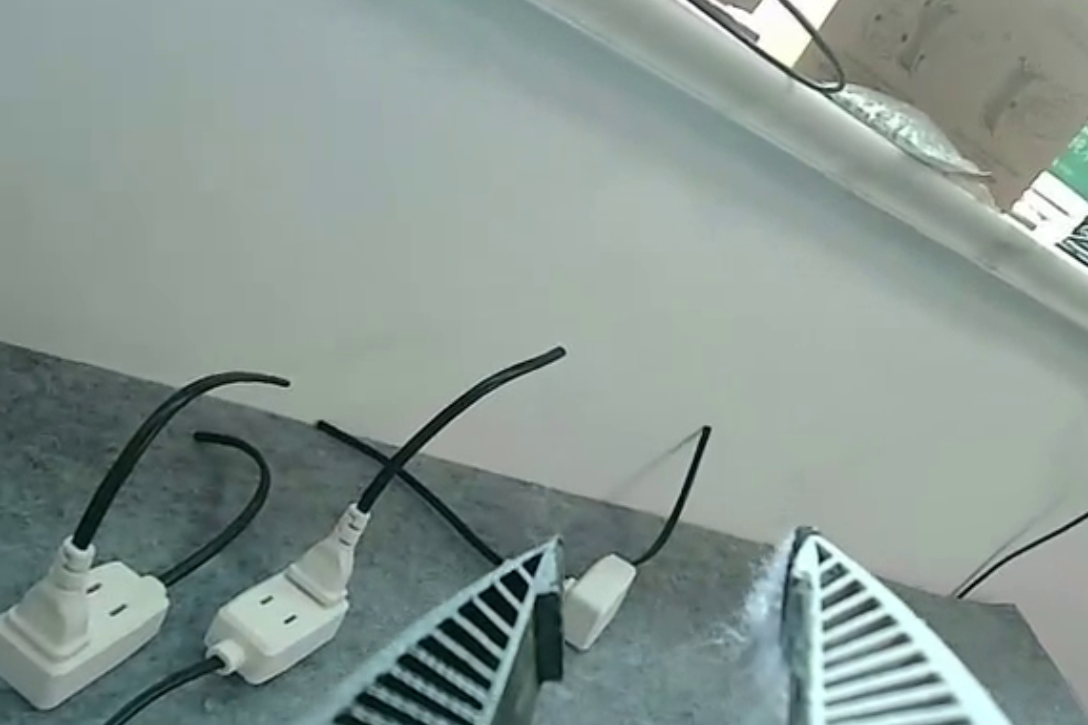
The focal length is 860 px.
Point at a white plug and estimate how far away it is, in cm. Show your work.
Position in the image: (48, 653)
Opposite edges: (31, 588), (118, 663)
Size in the image = √((118 - 31)² + (663 - 588)²) = 115 px
Physical size ≈ 3.3 cm
Depth = focal length · physical size / size in the image = 860 · 3.3 / 115 = 24.7 cm
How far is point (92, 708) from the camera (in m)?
0.25
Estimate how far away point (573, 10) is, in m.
0.38
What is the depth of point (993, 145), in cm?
49.3
